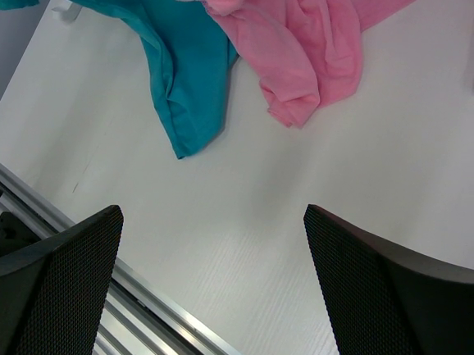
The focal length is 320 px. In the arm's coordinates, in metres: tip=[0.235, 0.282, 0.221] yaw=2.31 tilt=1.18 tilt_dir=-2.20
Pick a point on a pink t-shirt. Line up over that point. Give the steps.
Pink t-shirt: pixel (294, 23)
Where the gripper would land: (299, 236)
Offset right in the image ≈ 0.021 m
Offset up in the image ≈ 0.213 m
Image right, in the arm's axes = (cos(yaw), sin(yaw)) = (cos(2.31), sin(2.31)) = (-0.674, 0.739)
Image up, in the arm's axes = (-sin(yaw), cos(yaw)) = (-0.739, -0.674)
Move = offset right · image right + offset up · image up = 0.021 · (-0.674, 0.739) + 0.213 · (-0.739, -0.674) = (-0.172, -0.128) m
New position = tip + move = (0.235, 0.282) + (-0.172, -0.128) = (0.063, 0.154) m
Length of the move = √((-0.172)² + (-0.128)²) = 0.214 m
Already lined up (within 0.02 m)? 0.214 ≥ 0.02, so no
